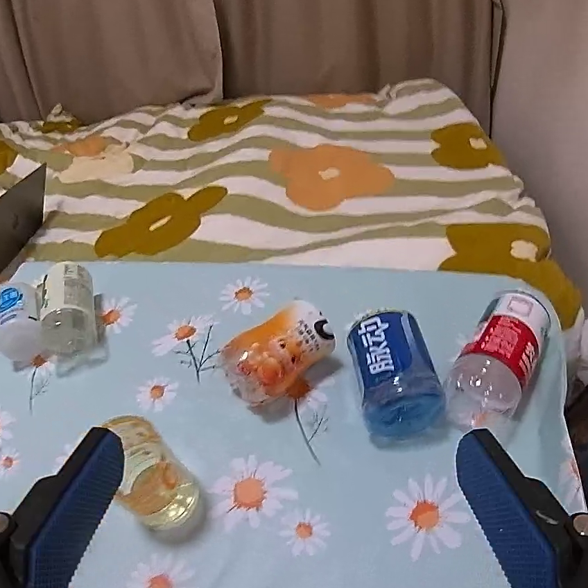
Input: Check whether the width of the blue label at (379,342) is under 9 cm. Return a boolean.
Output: True
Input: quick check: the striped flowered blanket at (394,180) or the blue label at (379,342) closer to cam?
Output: blue label
